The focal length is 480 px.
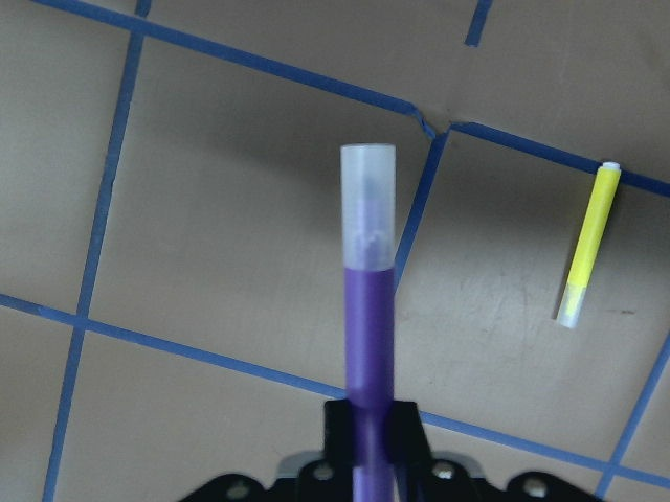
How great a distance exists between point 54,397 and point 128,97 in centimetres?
26.4

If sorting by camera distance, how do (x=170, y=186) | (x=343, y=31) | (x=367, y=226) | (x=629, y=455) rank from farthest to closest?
(x=629, y=455) > (x=170, y=186) > (x=343, y=31) > (x=367, y=226)

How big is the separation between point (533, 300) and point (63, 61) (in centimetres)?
41.2

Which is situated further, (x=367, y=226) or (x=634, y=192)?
(x=634, y=192)

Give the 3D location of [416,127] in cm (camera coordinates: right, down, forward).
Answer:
(5.9, -9.5, 37.1)

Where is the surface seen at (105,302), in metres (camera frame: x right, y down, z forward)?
(-0.194, 0.043, 0.400)

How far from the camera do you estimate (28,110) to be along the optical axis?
37.0cm

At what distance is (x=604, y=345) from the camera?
40.5cm

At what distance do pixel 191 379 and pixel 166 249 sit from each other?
114mm

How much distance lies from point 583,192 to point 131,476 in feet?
1.494

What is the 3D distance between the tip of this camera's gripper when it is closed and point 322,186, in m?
0.247

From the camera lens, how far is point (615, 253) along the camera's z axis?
1.277ft

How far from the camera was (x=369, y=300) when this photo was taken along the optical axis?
14.6 cm

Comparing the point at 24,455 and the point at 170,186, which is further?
the point at 24,455

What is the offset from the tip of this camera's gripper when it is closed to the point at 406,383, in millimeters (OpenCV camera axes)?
(46, 54, 252)

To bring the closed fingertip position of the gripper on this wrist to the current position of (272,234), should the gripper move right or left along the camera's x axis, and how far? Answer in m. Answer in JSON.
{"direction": "left", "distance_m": 0.065}

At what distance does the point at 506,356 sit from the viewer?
0.407m

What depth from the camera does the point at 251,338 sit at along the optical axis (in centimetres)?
40.6

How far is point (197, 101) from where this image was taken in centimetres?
36.8

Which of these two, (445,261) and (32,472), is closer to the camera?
(445,261)

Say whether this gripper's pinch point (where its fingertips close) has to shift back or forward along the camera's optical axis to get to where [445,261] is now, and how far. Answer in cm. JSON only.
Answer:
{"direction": "forward", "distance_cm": 23.1}

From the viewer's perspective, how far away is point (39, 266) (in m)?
0.394

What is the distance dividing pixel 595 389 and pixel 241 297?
0.310 metres

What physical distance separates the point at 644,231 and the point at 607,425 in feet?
0.561

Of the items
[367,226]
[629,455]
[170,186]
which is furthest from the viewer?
[629,455]

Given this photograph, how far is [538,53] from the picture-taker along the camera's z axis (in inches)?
14.17

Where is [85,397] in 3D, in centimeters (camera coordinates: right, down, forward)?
(-21.9, 12.7, 41.7)
